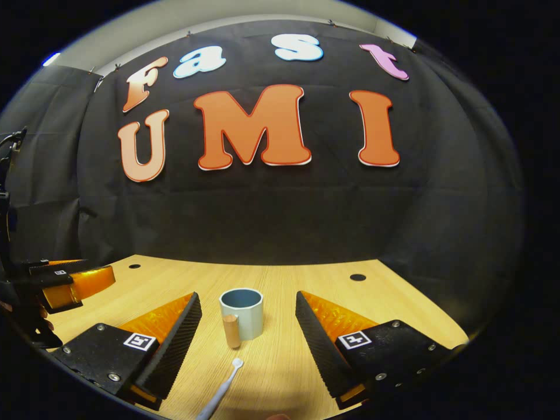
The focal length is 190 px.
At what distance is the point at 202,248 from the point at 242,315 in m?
0.500

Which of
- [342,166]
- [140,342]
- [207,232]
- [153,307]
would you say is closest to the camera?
[140,342]

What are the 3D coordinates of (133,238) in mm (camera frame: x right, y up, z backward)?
(-706, -160, -700)

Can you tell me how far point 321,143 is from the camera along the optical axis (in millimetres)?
541

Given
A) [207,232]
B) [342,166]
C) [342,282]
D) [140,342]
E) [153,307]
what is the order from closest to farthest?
1. [140,342]
2. [153,307]
3. [342,282]
4. [342,166]
5. [207,232]

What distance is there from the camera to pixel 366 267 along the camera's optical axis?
56.0cm

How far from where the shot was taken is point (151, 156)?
587 mm

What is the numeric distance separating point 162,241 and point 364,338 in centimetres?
82.7

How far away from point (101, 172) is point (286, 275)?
95.5cm

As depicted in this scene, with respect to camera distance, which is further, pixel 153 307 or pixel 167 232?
pixel 167 232

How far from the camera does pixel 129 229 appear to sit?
686 millimetres

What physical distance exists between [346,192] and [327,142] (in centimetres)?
18.5

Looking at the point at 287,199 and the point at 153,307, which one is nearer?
the point at 153,307

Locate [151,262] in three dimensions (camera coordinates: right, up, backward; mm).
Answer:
(-525, -249, -614)

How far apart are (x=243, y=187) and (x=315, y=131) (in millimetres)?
314

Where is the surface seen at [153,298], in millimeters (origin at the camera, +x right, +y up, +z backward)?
(-321, -267, -355)

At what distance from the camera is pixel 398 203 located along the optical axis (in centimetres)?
56.2

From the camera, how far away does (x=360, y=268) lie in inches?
22.23

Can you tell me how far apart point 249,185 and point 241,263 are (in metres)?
0.328

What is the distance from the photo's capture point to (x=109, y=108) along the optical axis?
0.510 metres

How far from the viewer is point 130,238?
681mm

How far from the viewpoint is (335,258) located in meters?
0.638

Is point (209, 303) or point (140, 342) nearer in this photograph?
point (140, 342)
